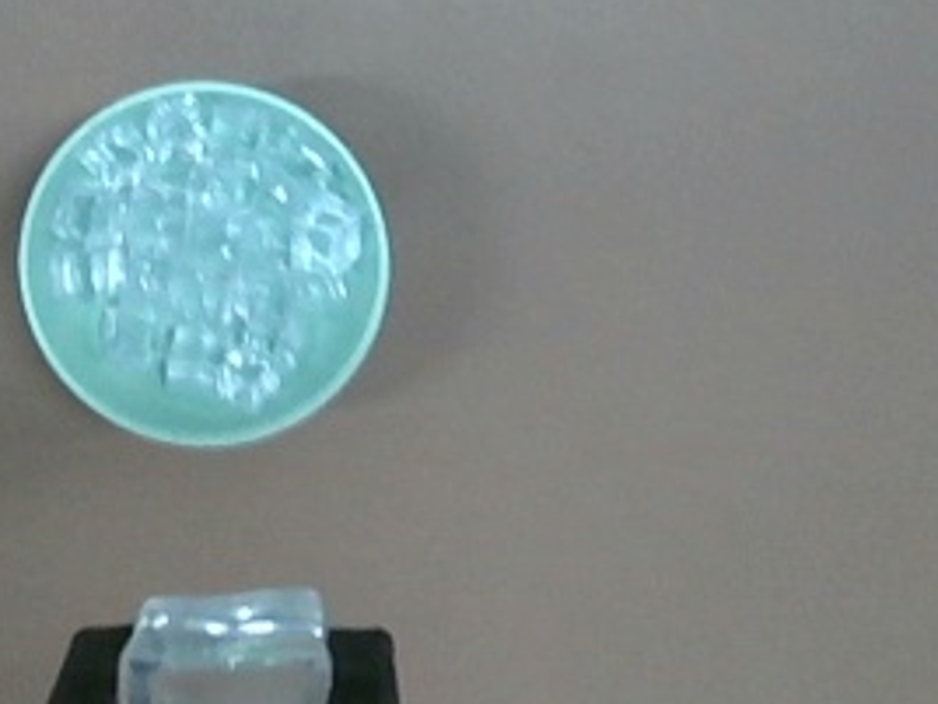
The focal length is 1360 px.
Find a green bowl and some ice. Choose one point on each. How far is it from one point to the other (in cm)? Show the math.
Green bowl: pixel (127, 394), depth ≈ 51.3 cm
Ice: pixel (222, 674), depth ≈ 14.2 cm
Gap in the image plane ≈ 6.6 cm
Depth gap = 51.3 - 14.2 = 37.1 cm
Straight-line distance = √(gap in the image plane² + depth gap²) = √(6.6² + 37.1²) = 37.7 cm
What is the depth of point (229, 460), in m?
0.559
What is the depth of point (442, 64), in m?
0.538
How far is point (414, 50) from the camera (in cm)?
53.7
